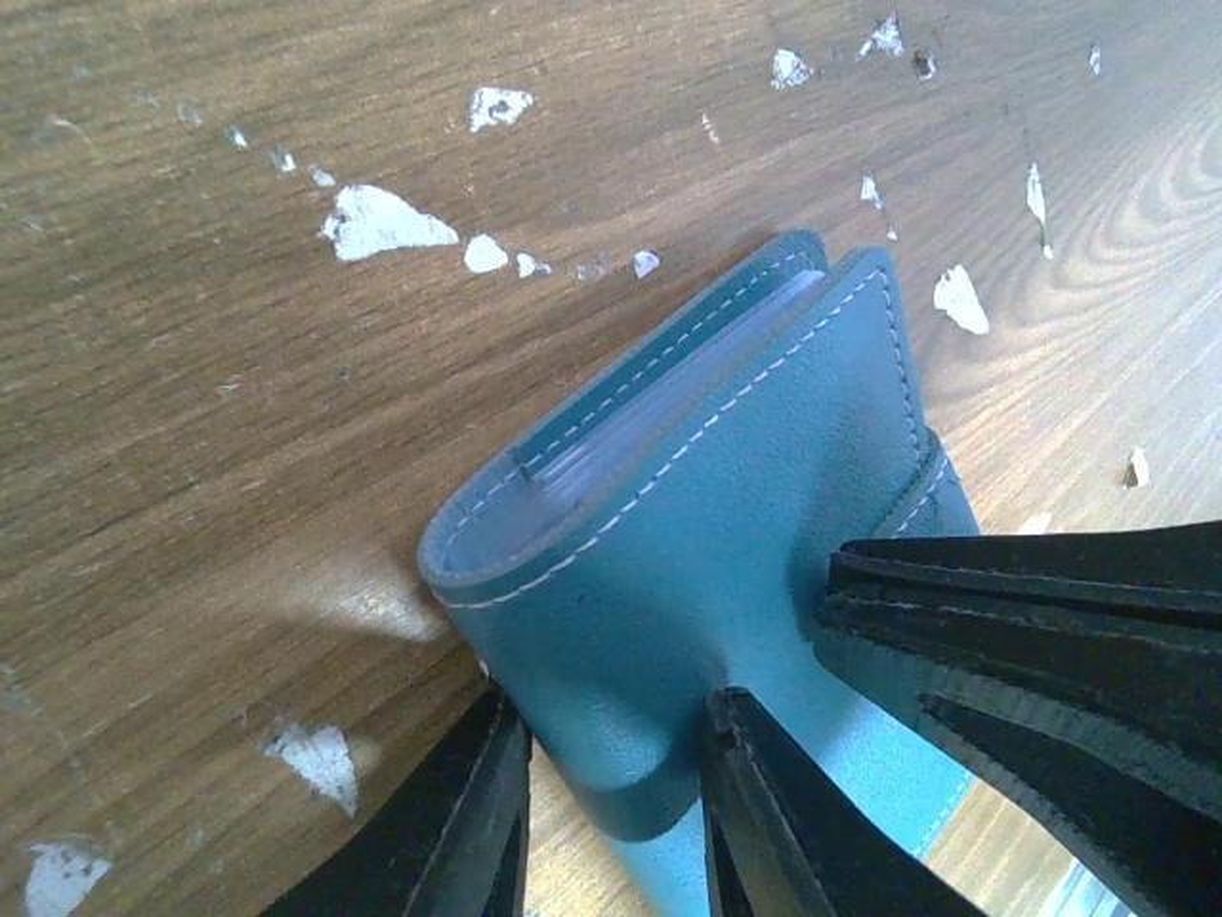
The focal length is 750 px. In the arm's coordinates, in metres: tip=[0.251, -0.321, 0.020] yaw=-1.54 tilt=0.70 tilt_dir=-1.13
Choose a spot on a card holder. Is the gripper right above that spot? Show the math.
Card holder: at (631, 564)
Spot straight below the gripper: (614, 735)
Error right in the image ≈ -0.005 m, ignoring height (the point only appears right of the landing spot because of the viewpoint)
Error up in the image ≈ 0.026 m
Image right, in the arm's axes = (cos(yaw), sin(yaw)) = (cos(-1.54), sin(-1.54)) = (0.031, -1.000)
Image up, in the arm's axes = (-sin(yaw), cos(yaw)) = (1.000, 0.031)
Move = error right × image right + error up × image up = -0.005 × (0.031, -1.000) + 0.026 × (1.000, 0.031) = (0.026, 0.006) m
Target = tip + move = (0.251, -0.321) + (0.026, 0.006) = (0.277, -0.315) m
Length of the move = √(0.026² + 0.006²) = 0.027 m
Lined up (within 0.02 m)? 0.027 ≥ 0.02, so no
